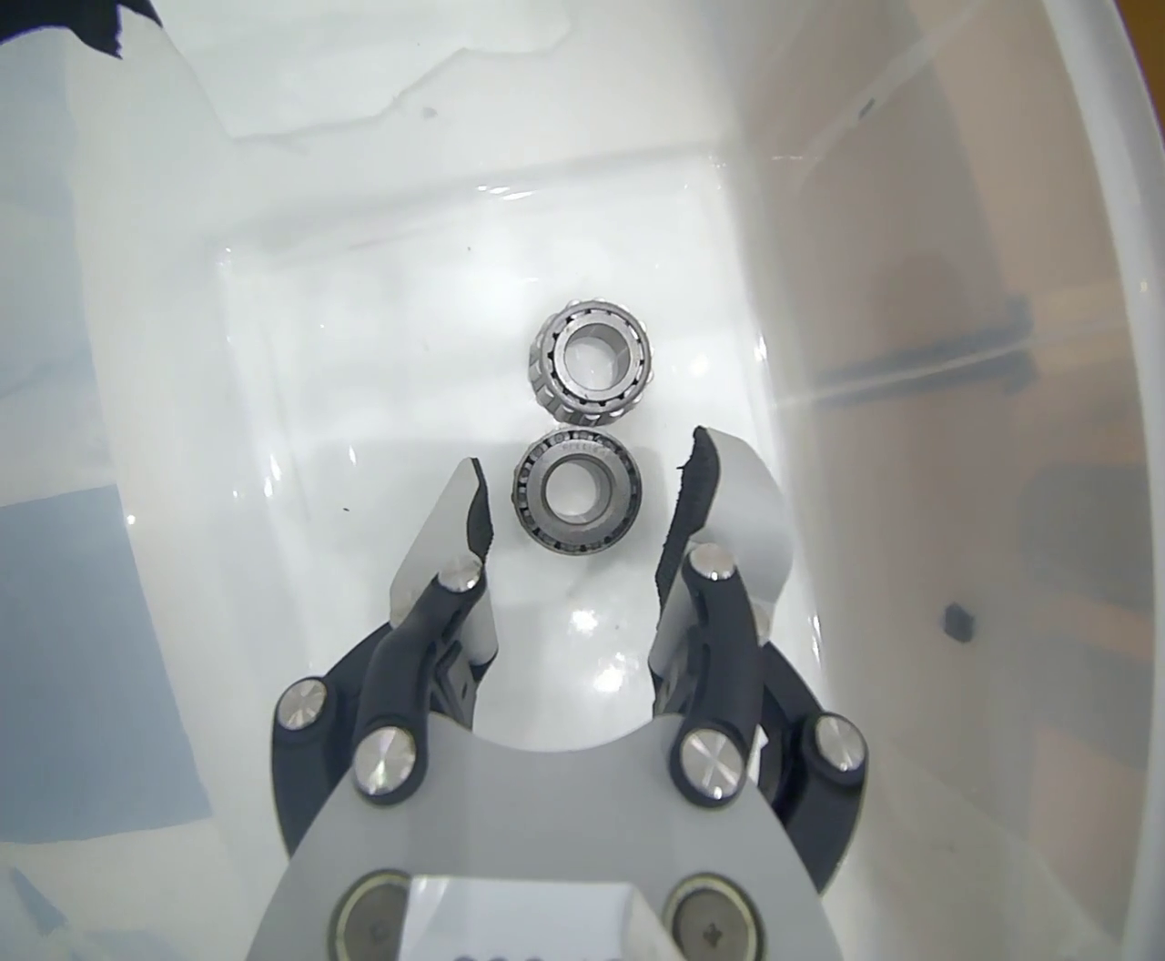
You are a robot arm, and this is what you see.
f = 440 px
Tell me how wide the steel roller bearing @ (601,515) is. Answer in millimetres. ~37 millimetres
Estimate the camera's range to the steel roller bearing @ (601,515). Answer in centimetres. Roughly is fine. ~13 centimetres
